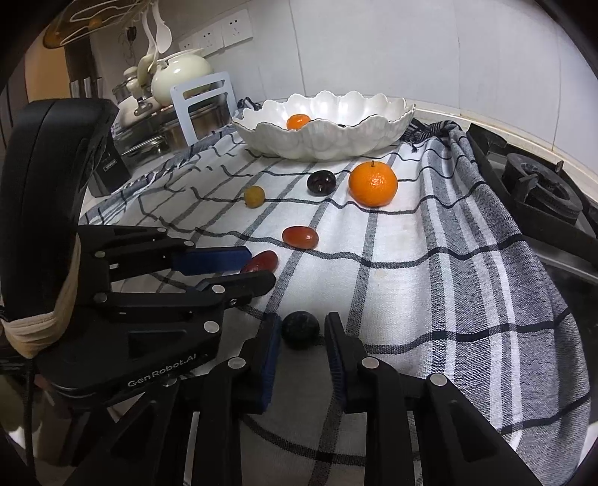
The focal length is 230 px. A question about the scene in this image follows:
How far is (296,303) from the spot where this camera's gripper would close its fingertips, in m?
0.018

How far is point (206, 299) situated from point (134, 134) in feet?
2.607

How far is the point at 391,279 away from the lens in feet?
0.479

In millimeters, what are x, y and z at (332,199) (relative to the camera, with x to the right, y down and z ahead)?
(29, -55, 214)

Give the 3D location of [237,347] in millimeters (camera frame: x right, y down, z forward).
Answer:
(-40, 55, 129)

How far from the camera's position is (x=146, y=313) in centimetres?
7.9

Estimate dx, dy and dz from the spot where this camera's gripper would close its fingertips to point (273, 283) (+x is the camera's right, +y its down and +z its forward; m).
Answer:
(-0.020, -0.019, 0.021)

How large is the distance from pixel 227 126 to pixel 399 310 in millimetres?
517

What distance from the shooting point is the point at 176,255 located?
12.9 cm

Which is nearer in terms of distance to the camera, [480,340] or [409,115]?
[480,340]

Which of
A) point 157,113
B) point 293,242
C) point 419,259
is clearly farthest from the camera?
point 157,113

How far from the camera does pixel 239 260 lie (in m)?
0.161

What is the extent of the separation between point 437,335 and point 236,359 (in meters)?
0.099

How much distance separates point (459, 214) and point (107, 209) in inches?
21.80

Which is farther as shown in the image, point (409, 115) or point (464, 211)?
point (409, 115)

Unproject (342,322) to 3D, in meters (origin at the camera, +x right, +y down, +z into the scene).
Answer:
(0.024, 0.038, 0.131)

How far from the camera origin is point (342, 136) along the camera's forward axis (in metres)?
0.221

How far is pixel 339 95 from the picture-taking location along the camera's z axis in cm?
40.4

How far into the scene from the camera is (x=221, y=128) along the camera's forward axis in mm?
443

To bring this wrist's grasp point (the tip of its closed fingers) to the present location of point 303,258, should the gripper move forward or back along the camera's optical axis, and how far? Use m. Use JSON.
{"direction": "forward", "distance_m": 0.042}

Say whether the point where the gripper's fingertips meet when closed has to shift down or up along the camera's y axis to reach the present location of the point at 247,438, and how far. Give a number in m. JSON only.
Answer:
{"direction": "down", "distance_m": 0.057}

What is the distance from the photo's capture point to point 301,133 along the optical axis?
0.221 m

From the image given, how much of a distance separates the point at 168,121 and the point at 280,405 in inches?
22.39

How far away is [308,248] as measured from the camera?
0.573ft

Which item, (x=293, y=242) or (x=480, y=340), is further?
(x=293, y=242)

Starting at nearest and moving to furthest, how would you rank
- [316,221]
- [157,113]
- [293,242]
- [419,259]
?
1. [419,259]
2. [293,242]
3. [316,221]
4. [157,113]

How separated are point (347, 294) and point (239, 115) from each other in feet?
1.666
